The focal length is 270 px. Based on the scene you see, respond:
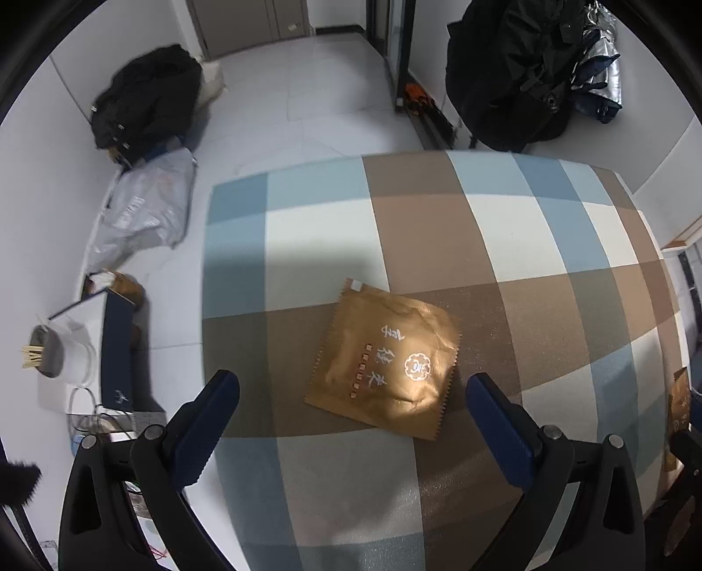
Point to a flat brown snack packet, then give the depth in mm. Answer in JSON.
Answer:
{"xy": [386, 358], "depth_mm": 121}

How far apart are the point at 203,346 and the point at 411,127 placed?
38.62 inches

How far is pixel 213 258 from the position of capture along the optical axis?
14.6cm

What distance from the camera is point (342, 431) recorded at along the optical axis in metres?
0.12

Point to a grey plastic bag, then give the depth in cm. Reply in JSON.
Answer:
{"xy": [145, 211], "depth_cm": 55.3}

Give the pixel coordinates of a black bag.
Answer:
[145, 97]

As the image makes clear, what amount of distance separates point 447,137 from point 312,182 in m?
0.81

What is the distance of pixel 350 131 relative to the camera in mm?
802

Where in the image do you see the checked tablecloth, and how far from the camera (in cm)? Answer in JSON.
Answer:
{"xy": [439, 220], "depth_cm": 15.2}

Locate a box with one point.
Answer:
[88, 334]

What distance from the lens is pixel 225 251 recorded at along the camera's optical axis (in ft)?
0.48

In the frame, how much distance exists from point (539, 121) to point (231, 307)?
0.47 metres

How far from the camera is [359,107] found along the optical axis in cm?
86.1

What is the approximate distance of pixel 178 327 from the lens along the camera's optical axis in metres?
0.58

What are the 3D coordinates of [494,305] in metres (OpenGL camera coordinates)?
(0.080, -0.003, -0.134)

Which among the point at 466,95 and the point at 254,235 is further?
the point at 466,95

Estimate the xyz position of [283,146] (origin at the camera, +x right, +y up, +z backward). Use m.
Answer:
(-0.223, 0.513, -0.785)

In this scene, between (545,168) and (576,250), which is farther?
(545,168)

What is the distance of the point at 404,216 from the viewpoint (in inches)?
6.00

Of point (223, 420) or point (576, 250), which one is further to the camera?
point (576, 250)

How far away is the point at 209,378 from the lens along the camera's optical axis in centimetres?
12.3

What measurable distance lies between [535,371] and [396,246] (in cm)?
10.8
